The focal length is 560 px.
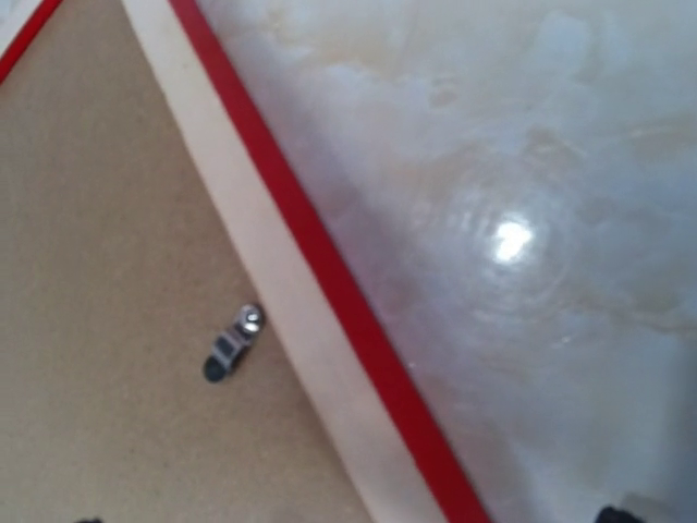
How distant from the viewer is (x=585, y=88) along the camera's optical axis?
11.8 centimetres

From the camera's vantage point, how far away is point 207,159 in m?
0.15

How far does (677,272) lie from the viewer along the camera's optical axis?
0.11 meters

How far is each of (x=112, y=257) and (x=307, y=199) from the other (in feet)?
0.23

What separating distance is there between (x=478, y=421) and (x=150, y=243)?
0.11 metres

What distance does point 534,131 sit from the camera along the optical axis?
0.12 metres

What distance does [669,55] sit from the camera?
110mm

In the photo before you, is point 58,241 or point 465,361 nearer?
point 465,361

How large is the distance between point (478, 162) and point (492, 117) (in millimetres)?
12

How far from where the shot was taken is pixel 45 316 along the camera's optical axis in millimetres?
187

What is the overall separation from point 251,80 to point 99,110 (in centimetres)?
6.2

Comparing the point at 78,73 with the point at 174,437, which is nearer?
the point at 174,437

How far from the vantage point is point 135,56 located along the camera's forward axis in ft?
0.58

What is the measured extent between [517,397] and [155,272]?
108 mm

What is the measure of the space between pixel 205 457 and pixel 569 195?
115 millimetres

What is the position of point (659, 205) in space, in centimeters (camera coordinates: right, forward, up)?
(6.8, 10.9, 1.2)

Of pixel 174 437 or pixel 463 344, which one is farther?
pixel 174 437

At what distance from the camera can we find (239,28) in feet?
0.56

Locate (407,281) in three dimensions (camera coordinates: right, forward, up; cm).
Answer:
(1.6, 13.4, -0.5)

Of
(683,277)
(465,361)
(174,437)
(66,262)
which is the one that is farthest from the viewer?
(66,262)

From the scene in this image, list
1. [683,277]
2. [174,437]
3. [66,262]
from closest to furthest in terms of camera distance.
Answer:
[683,277] < [174,437] < [66,262]

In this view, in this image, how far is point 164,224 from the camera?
0.16 meters

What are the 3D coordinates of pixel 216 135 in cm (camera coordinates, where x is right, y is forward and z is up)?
(-3.6, 15.3, 3.6)
